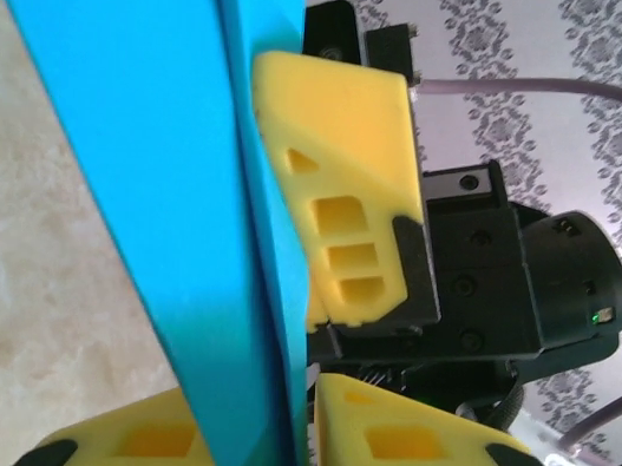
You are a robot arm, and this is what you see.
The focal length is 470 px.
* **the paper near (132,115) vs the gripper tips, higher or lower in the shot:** higher
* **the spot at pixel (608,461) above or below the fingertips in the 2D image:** below
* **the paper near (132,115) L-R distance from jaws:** left by 16 mm
